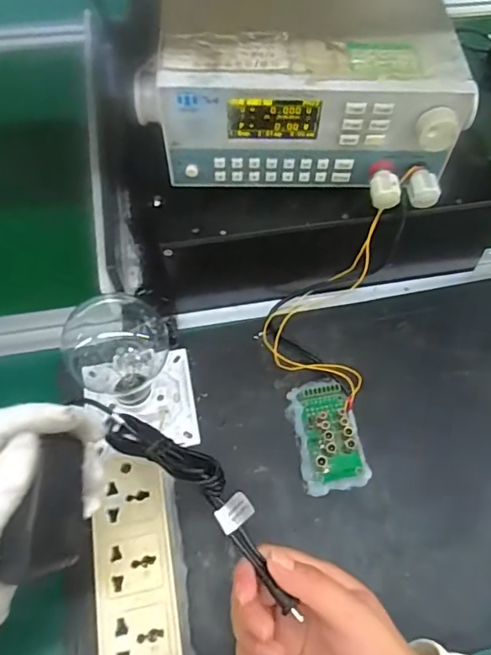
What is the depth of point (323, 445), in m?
0.418
